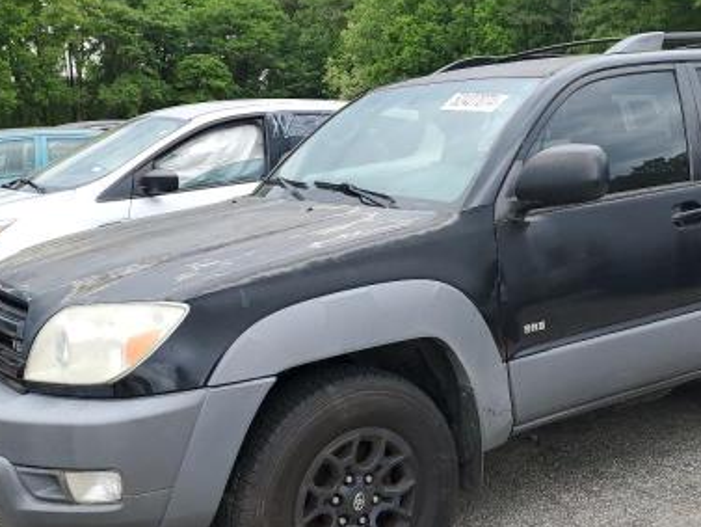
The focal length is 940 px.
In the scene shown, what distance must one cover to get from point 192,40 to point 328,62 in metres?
9.33

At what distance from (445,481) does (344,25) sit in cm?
6636

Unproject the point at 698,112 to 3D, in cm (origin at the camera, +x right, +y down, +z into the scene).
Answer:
(143, -62, 382)

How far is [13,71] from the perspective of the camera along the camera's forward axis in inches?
1539

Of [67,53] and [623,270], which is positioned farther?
[67,53]

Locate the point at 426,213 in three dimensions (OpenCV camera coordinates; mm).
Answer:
(261, -169, 3200)

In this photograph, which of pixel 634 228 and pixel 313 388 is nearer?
pixel 313 388

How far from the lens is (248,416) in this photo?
8.76 feet

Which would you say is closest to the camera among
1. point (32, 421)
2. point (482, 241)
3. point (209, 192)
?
point (32, 421)

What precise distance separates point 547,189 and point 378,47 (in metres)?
54.4

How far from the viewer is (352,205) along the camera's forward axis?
3.49 metres

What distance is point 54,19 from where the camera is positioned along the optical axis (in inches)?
1568

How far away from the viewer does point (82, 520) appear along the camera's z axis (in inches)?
104

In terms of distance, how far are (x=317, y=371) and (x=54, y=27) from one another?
40.5 meters

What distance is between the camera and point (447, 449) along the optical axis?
2989 mm

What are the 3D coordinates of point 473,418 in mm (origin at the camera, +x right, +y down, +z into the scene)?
(410, 515, 3088)

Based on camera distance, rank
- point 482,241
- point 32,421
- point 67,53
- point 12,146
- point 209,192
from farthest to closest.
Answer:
point 67,53 > point 12,146 > point 209,192 > point 482,241 > point 32,421

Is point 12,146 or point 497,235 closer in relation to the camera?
point 497,235

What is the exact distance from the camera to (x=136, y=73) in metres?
48.1

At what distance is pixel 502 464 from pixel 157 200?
3279 millimetres

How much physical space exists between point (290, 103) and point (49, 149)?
10.8 feet

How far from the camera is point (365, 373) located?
2.91 metres

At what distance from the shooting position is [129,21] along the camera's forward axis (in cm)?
4876
